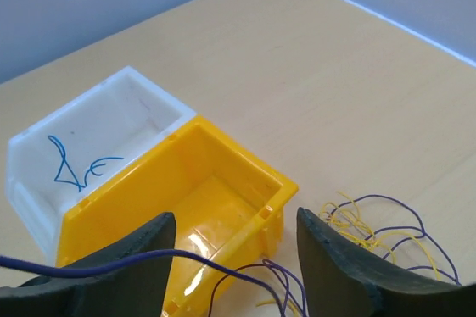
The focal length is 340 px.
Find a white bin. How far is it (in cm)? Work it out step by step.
Pixel: (33, 191)
Edge pixels: (19, 215), (148, 79)
Span in pixels = sqrt((148 - 19)^2 + (215 - 79)^2) = 187 px
Real span ≈ 17.7 cm
Depth = focal length * real span / span in pixels = 340 * 17.7 / 187 = 32.2 cm
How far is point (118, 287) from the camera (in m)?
0.082
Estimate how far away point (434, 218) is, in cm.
30.7
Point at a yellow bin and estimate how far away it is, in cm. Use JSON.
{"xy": [245, 157], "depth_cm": 27.3}
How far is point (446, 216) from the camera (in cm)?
30.6
